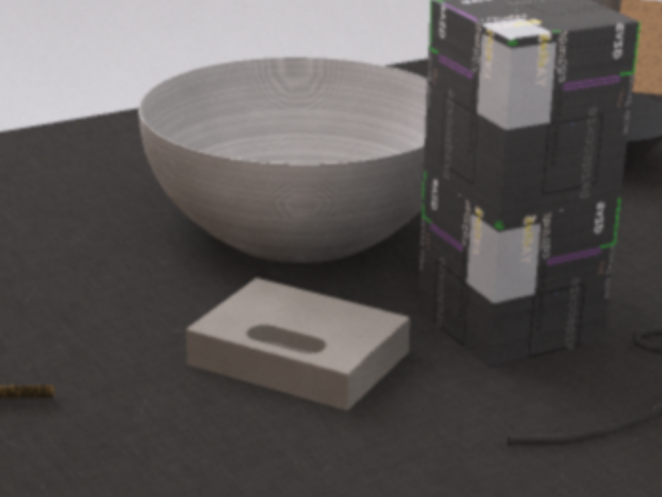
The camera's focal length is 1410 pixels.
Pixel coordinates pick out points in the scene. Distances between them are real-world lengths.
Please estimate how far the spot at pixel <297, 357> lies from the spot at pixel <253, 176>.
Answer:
139 millimeters
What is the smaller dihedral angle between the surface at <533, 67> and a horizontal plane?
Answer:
90°
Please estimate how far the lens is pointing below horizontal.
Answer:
25°
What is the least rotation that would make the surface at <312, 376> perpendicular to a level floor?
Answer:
1°
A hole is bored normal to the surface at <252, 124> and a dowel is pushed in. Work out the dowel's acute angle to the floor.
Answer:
28°
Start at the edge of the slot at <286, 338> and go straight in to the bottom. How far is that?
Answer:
11 millimeters
